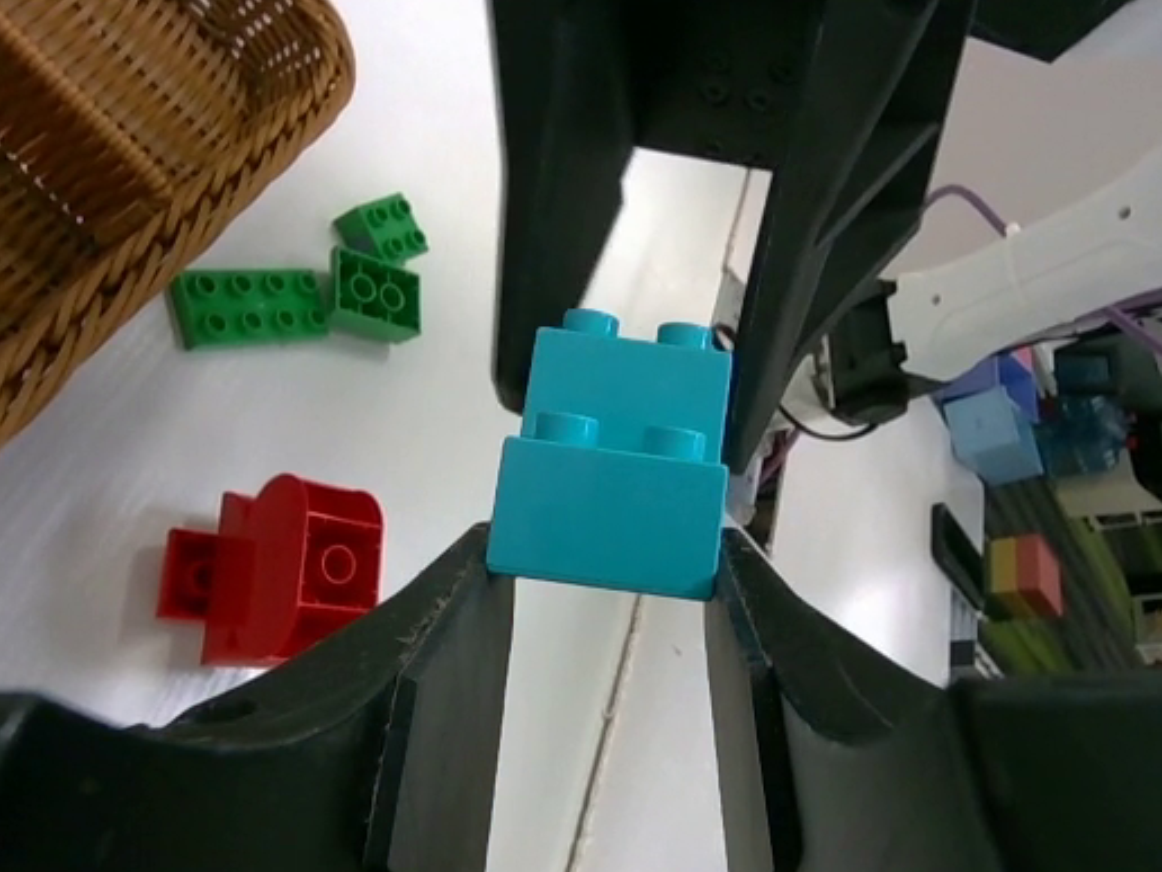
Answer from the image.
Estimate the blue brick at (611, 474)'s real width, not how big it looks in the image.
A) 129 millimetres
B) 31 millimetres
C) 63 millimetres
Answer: B
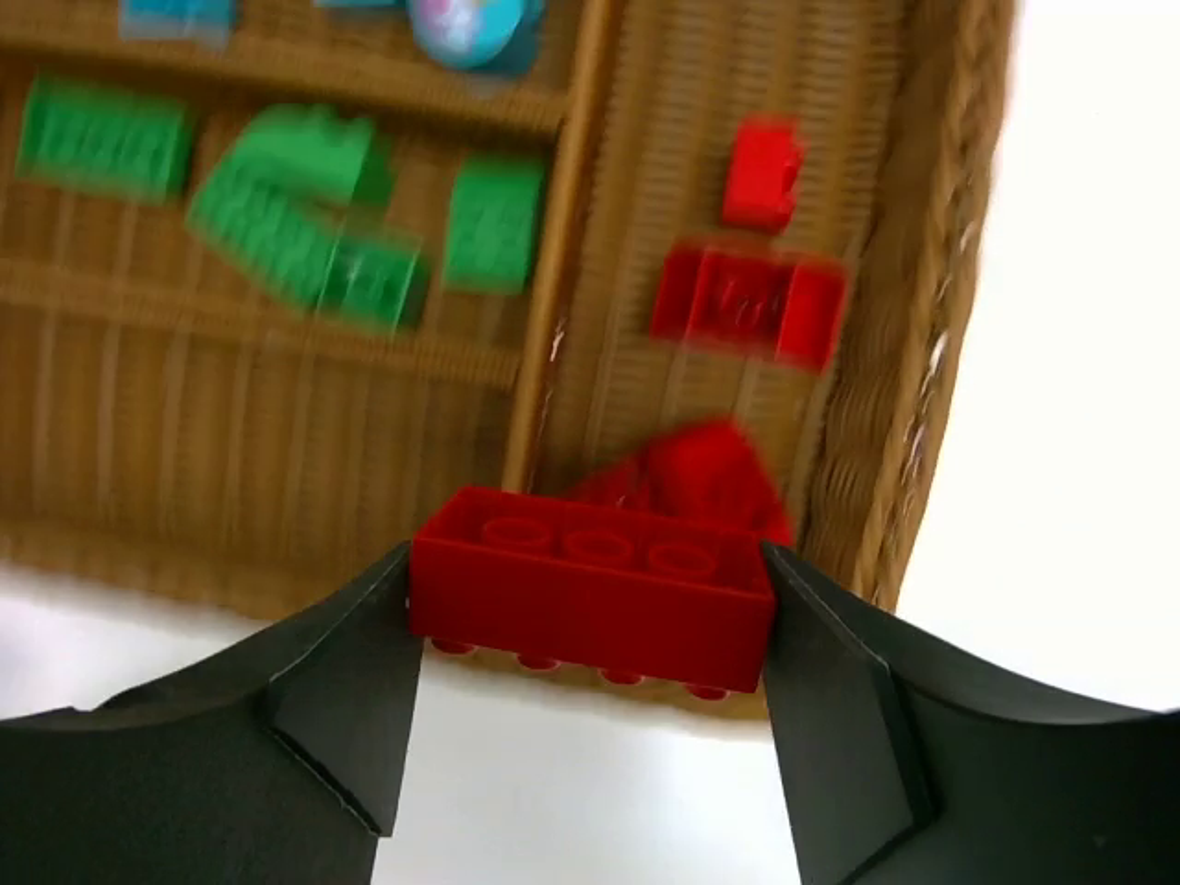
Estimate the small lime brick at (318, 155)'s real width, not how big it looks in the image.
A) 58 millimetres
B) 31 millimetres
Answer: B
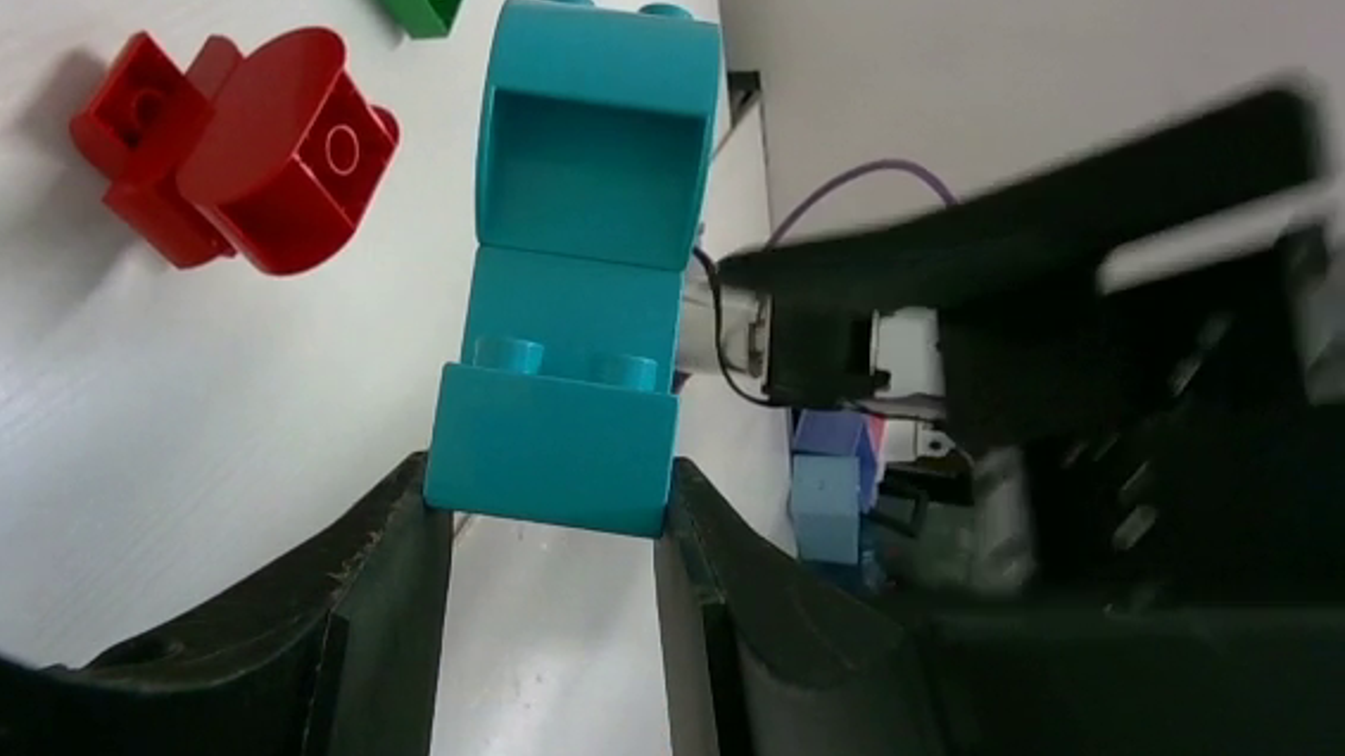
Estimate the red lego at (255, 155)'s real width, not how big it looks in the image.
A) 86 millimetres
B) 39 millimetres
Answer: A
